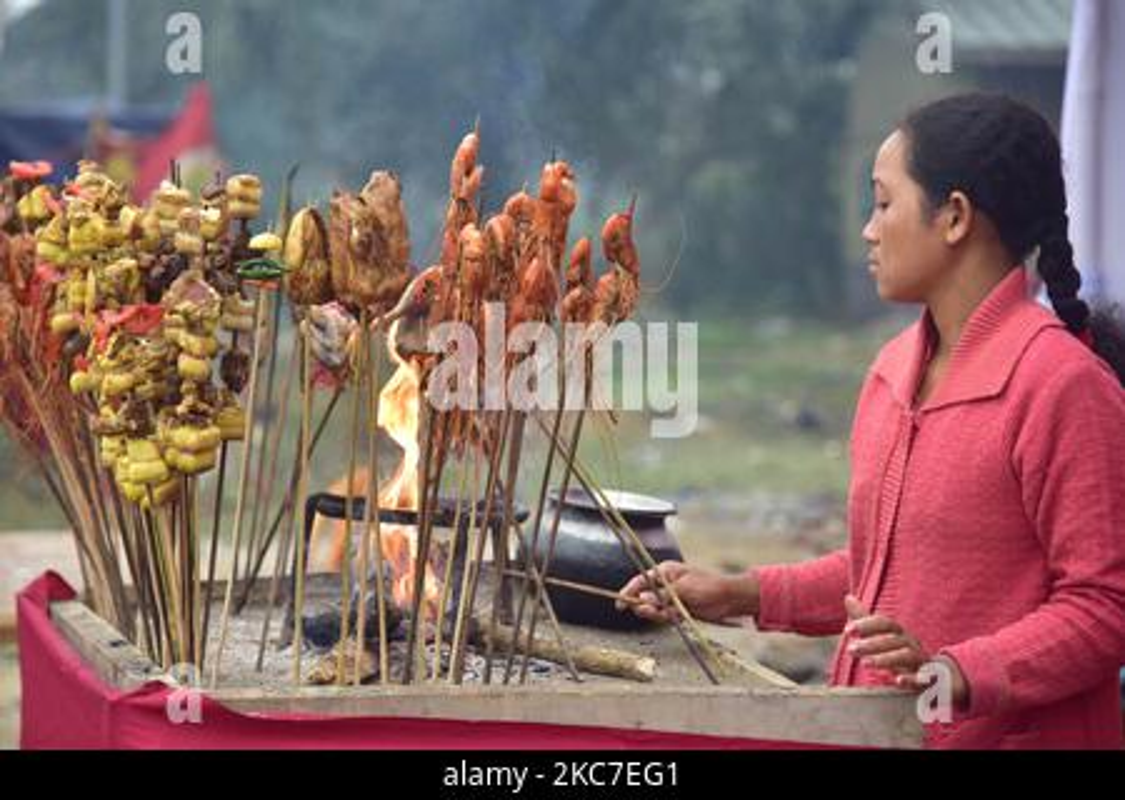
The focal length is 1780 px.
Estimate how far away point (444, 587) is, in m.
2.90
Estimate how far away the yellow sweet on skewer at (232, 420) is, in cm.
275.0
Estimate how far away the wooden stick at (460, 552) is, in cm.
287.1
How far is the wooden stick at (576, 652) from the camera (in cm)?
330.9
